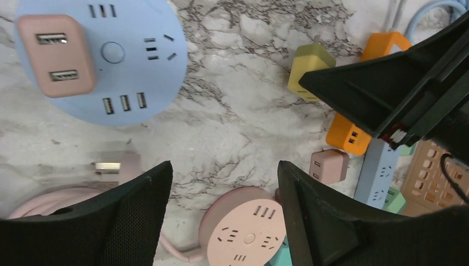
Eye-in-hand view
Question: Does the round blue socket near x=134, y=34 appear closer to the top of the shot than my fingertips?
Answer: Yes.

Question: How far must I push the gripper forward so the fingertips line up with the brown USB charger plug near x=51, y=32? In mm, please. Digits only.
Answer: 33

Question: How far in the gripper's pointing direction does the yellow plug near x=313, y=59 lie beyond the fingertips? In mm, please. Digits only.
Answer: 114

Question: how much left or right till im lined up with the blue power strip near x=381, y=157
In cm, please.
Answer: 22.6 to the right

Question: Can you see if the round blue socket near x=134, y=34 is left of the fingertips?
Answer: Yes.

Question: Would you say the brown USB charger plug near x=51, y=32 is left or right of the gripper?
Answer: left

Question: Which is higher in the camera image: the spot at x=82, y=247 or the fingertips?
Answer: The fingertips.

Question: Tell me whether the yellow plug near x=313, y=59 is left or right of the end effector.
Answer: right

